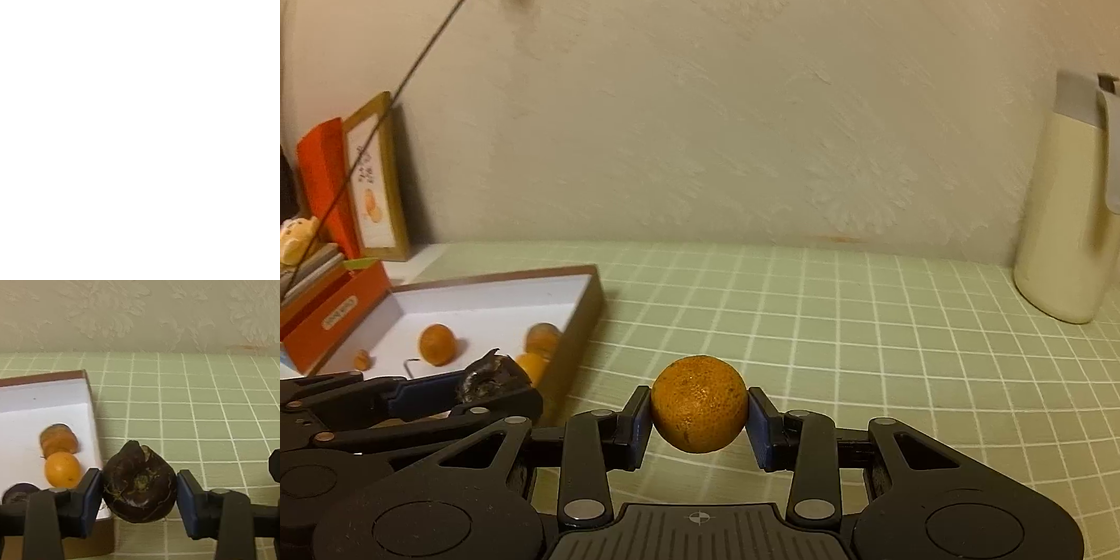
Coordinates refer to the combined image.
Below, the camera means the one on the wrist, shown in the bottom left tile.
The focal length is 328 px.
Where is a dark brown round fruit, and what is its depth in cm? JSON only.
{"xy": [140, 488], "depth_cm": 14.2}
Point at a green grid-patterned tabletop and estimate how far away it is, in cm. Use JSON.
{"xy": [236, 400], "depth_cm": 40.3}
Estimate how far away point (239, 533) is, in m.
0.075
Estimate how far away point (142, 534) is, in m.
0.239
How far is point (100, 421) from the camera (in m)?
0.365
